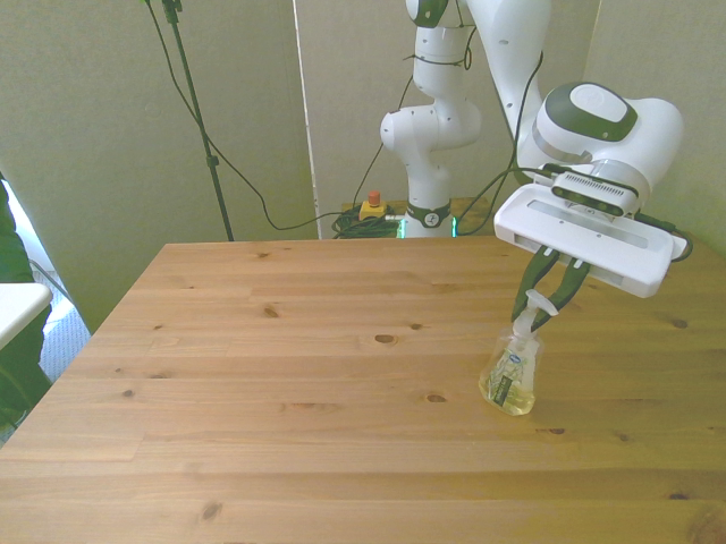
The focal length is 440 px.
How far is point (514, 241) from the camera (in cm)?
57.4
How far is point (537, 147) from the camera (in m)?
0.605
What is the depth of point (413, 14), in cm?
80.3
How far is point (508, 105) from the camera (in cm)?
70.3
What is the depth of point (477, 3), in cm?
67.3
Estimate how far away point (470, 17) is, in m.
0.803
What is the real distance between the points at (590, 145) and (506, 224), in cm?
14.0
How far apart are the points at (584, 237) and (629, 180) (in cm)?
8.3
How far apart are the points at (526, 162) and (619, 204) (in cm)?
16.3
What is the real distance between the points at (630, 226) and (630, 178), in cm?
5.7
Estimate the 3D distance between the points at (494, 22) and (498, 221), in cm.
31.4
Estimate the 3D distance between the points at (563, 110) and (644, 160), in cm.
11.2
